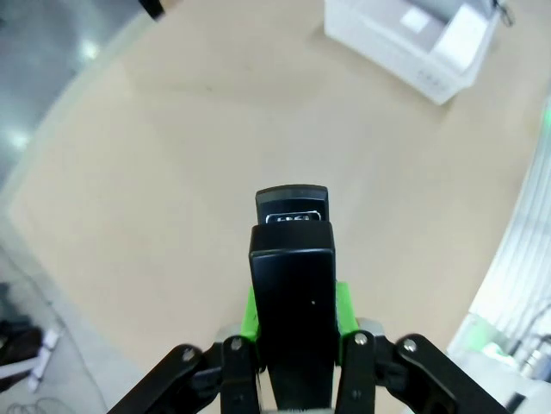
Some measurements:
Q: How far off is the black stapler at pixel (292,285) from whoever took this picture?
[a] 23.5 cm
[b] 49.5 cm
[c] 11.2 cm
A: c
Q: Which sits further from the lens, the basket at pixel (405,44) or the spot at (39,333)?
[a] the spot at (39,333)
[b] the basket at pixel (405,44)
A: a
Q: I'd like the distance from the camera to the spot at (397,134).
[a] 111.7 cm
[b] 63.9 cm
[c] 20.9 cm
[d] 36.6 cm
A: d
